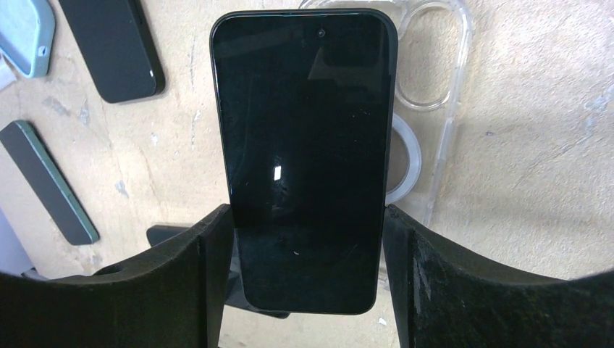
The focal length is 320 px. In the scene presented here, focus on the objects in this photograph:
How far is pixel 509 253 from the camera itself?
6.03 inches

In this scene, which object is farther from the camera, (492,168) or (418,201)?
(418,201)

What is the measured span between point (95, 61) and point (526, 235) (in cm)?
28.8

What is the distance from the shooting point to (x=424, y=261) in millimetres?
93

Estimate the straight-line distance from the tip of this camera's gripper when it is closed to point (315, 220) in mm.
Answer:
8

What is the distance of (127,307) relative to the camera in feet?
0.199

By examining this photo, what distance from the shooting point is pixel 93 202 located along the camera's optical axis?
0.325 m

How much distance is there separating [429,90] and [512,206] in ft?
0.217

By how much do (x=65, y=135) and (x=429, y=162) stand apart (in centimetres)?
32.7

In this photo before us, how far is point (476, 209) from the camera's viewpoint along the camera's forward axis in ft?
0.498

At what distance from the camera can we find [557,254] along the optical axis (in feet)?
0.470

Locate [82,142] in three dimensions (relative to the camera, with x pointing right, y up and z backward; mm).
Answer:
(-214, 34, -288)

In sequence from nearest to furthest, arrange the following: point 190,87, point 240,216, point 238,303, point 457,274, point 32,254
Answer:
point 457,274 → point 240,216 → point 190,87 → point 238,303 → point 32,254

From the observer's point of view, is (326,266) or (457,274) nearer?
(457,274)

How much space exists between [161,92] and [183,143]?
0.123 feet

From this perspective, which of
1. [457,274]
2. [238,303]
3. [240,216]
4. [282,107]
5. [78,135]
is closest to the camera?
[457,274]

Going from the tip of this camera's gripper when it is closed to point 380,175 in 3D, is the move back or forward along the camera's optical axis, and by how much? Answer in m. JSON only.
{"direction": "back", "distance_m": 0.018}

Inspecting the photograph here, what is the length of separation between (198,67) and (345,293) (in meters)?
0.157

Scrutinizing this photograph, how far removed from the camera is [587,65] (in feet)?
0.371

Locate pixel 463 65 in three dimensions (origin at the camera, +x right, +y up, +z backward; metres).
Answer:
(0.063, 0.047, -0.130)

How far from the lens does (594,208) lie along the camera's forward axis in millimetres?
130

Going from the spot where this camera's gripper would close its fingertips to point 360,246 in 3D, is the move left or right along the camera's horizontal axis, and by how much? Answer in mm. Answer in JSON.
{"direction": "right", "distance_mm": 24}

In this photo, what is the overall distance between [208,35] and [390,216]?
144 millimetres

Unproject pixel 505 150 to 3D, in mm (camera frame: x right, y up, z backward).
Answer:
(84, 13, -136)

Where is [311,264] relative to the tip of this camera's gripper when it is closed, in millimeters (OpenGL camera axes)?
(1, -27, -5)

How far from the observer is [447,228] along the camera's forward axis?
162 millimetres

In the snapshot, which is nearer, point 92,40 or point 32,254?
point 92,40
